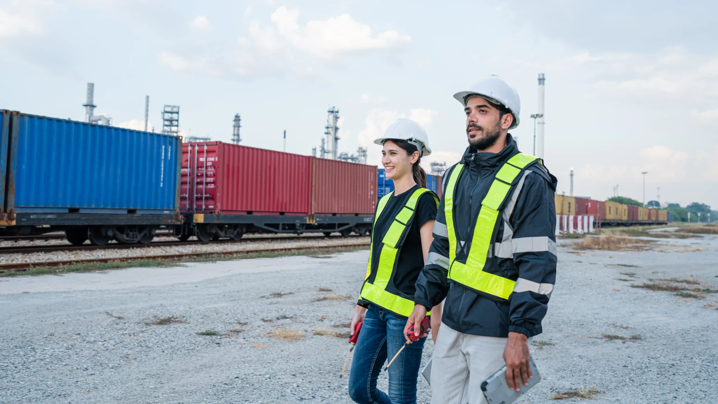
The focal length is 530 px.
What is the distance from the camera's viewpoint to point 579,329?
630 cm

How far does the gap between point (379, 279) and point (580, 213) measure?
45.6m

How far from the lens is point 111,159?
14305 mm

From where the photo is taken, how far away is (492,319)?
6.40 feet

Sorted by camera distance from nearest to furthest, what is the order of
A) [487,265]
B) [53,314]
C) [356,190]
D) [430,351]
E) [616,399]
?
[487,265] → [616,399] → [430,351] → [53,314] → [356,190]

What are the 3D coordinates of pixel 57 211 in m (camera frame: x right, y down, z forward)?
(-7.55, 0.23, 13.25)

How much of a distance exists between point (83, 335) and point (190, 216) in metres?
12.0

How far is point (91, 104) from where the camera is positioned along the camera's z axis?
39.6 metres

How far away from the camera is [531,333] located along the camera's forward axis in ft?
5.95

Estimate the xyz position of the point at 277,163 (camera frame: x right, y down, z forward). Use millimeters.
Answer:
(-2936, -1374, 19094)

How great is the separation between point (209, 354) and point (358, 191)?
59.6 ft

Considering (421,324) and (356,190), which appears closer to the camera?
(421,324)

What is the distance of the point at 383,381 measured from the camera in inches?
171

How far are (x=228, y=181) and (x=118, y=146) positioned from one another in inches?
144

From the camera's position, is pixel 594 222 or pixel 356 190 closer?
pixel 356 190

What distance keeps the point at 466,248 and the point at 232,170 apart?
630 inches

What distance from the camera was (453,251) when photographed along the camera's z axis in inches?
85.3

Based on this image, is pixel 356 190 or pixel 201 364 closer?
pixel 201 364

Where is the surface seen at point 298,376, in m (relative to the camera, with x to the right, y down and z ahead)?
(-0.50, 1.43, 4.34)

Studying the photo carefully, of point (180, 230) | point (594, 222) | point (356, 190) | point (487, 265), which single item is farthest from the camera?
point (594, 222)

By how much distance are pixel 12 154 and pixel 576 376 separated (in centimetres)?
1294

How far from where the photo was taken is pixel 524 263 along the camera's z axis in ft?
6.22

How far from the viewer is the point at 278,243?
61.9 feet
